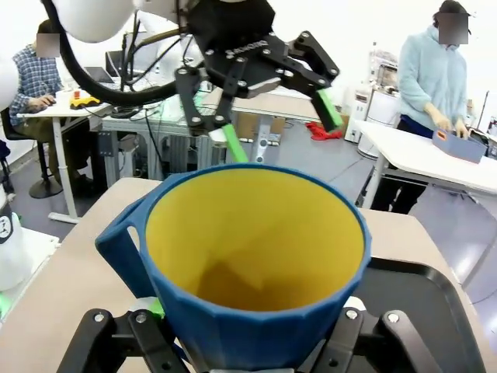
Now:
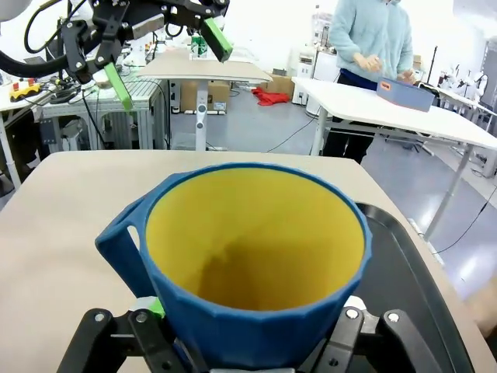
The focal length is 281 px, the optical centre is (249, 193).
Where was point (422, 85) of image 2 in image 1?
[472, 131]
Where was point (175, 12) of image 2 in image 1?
[289, 75]
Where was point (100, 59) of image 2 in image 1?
[219, 118]
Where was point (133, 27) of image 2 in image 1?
[249, 87]
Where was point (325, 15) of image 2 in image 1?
[382, 53]
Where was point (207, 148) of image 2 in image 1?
hidden
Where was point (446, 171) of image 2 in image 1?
[489, 221]
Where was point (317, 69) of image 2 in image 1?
[371, 108]
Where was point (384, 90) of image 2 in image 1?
[440, 139]
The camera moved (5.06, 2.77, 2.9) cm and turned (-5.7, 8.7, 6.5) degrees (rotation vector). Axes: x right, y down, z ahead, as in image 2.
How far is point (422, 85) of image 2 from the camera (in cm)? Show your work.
Match in image 1: (472, 131)
Lens distortion: too large to triangulate
Depth ≈ 269.8 cm
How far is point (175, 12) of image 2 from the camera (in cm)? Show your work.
Match in image 1: (289, 75)
Lens distortion: too large to triangulate
Depth ≈ 20.7 cm
